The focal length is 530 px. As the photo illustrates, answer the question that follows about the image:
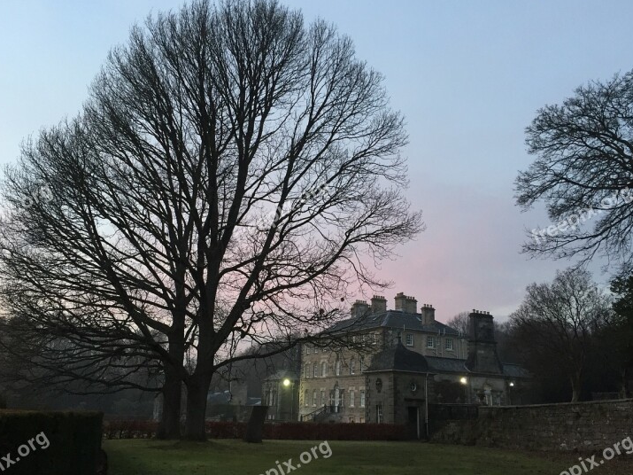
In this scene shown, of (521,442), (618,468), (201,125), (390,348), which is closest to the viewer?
(618,468)

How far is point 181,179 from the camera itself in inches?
709

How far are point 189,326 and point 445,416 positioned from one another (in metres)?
23.3

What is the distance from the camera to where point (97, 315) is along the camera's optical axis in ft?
55.5

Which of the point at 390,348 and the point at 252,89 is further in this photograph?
the point at 390,348

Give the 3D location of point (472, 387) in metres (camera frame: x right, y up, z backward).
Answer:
(14.81, -14.29, -50.78)

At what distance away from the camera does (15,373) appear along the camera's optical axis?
16943 mm

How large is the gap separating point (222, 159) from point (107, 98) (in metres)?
4.56

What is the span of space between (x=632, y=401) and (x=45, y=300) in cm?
2105

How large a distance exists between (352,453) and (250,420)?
21.2 ft

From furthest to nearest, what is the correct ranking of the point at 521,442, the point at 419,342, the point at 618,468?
the point at 419,342 → the point at 521,442 → the point at 618,468

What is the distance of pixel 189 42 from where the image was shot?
18.7 meters

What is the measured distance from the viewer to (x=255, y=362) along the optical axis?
1874 cm

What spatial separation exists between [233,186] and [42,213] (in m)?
7.04

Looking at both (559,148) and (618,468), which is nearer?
(618,468)

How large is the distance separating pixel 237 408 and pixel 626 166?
185 ft

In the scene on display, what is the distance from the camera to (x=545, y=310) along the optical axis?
48184mm

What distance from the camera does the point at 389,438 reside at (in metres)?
39.4

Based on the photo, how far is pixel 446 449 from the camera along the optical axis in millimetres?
25839

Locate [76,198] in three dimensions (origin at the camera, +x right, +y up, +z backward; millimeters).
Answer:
(-7159, 1174, -15698)

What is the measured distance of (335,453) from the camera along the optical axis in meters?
19.9

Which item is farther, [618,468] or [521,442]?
[521,442]

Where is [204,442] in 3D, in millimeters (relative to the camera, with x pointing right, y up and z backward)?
(-4020, -7321, -18795)
